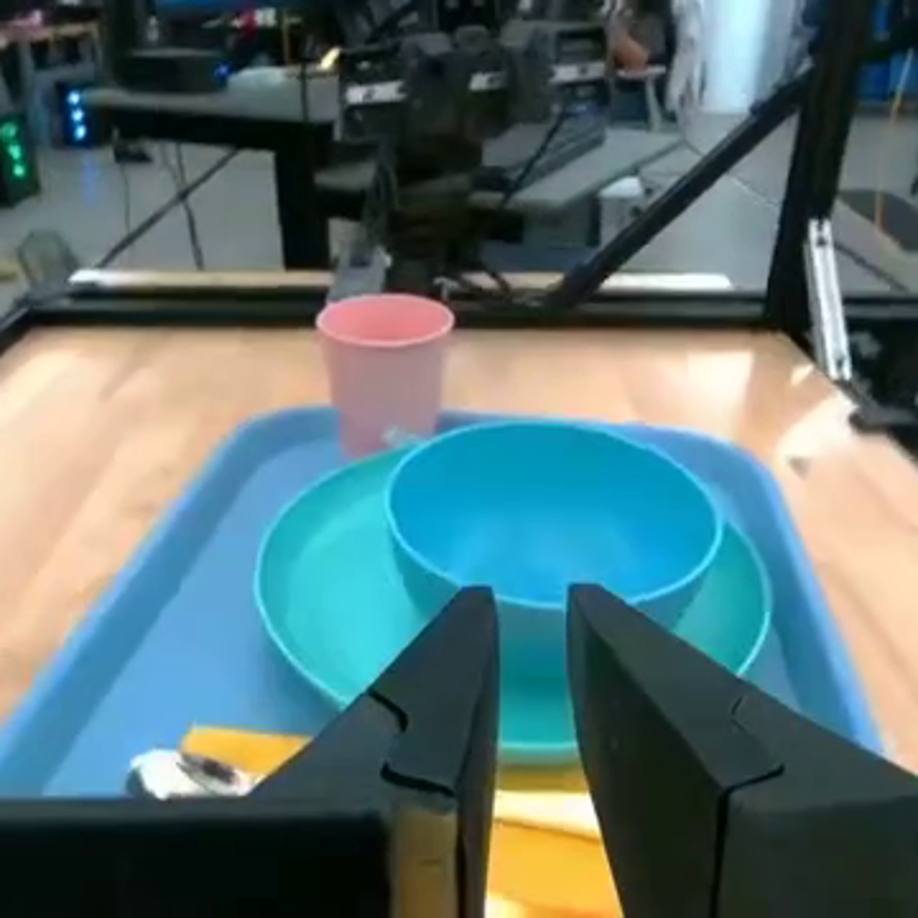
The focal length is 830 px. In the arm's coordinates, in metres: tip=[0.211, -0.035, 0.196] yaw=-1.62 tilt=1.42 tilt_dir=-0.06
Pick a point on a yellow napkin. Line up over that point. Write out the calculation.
Yellow napkin: at (546, 870)
Spot straight below the gripper: below the image
Offset right in the image ≈ 0.033 m
Offset up in the image ≈ 0.107 m
Image right, in the arm's axes = (cos(yaw), sin(yaw)) = (cos(-1.62), sin(-1.62)) = (-0.049, -0.999)
Image up, in the arm's axes = (-sin(yaw), cos(yaw)) = (0.999, -0.049)
Move = offset right × image right + offset up × image up = 0.033 × (-0.049, -0.999) + 0.107 × (0.999, -0.049) = (0.105, -0.038) m
New position = tip + move = (0.211, -0.035) + (0.105, -0.038) = (0.316, -0.073) m
Length of the move = √(0.105² + (-0.038)²) = 0.112 m
Lined up already (within 0.02 m)? 0.112 ≥ 0.02, so no
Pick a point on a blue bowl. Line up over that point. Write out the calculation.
Blue bowl: at (534, 506)
Spot straight below the gripper: below the image
Offset right in the image ≈ 0.042 m
Offset up in the image ≈ 0.294 m
Image right, in the arm's axes = (cos(yaw), sin(yaw)) = (cos(-1.62), sin(-1.62)) = (-0.049, -0.999)
Image up, in the arm's axes = (-sin(yaw), cos(yaw)) = (0.999, -0.049)
Move = offset right × image right + offset up × image up = 0.042 × (-0.049, -0.999) + 0.294 × (0.999, -0.049) = (0.292, -0.056) m
New position = tip + move = (0.211, -0.035) + (0.292, -0.056) = (0.503, -0.091) m
Length of the move = √(0.292² + (-0.056)²) = 0.297 m
Lined up already (within 0.02 m)? 0.297 ≥ 0.02, so no
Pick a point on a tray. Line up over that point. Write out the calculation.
Tray: at (167, 664)
Spot straight below the gripper: below the image
Offset right in the image ≈ -0.142 m
Offset up in the image ≈ 0.223 m
Image right, in the arm's axes = (cos(yaw), sin(yaw)) = (cos(-1.62), sin(-1.62)) = (-0.049, -0.999)
Image up, in the arm's axes = (-sin(yaw), cos(yaw)) = (0.999, -0.049)
Move = offset right × image right + offset up × image up = -0.142 × (-0.049, -0.999) + 0.223 × (0.999, -0.049) = (0.230, 0.131) m
New position = tip + move = (0.211, -0.035) + (0.230, 0.131) = (0.441, 0.096) m
Length of the move = √(0.230² + 0.131²) = 0.265 m
Lined up already (within 0.02 m)? 0.265 ≥ 0.02, so no
